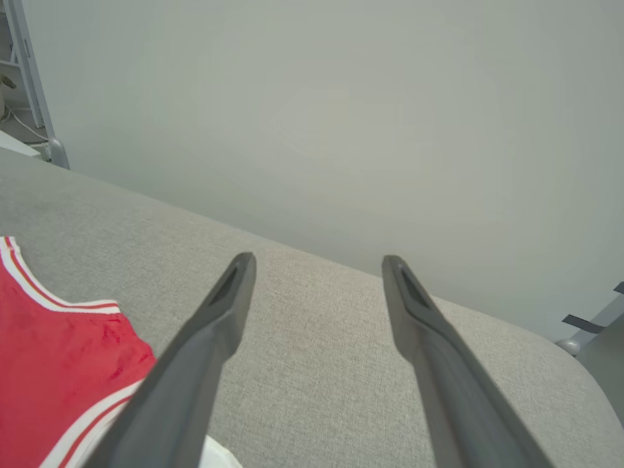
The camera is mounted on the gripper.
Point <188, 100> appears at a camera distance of 56 cm.
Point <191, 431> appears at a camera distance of 6 cm.
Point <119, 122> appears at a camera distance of 65 cm.
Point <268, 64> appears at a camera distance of 48 cm.
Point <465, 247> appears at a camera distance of 54 cm.
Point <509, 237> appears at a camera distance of 50 cm.
